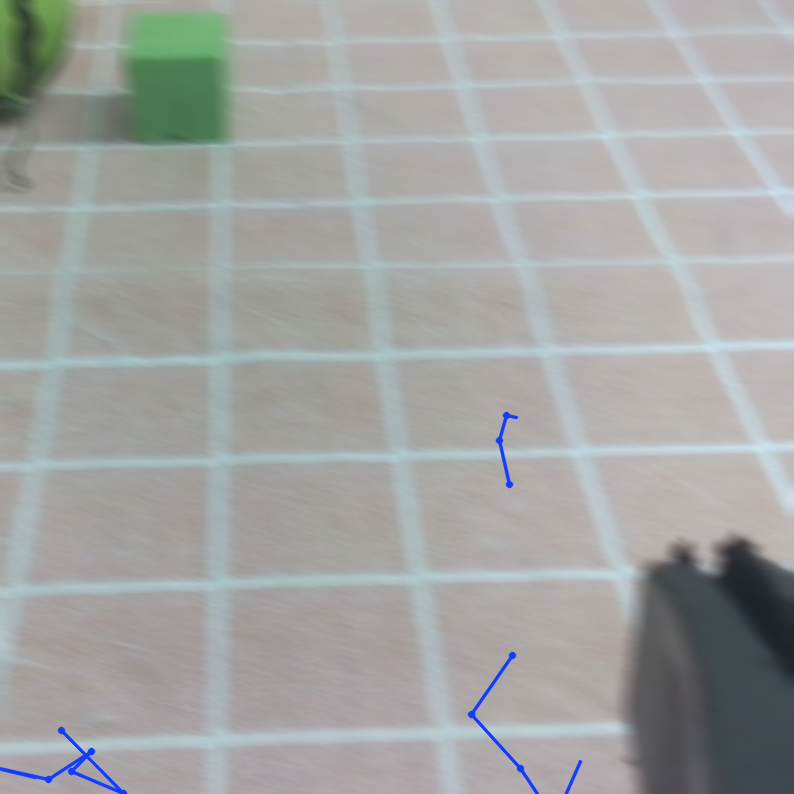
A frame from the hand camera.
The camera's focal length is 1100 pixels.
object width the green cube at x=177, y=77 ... 3.6 centimetres
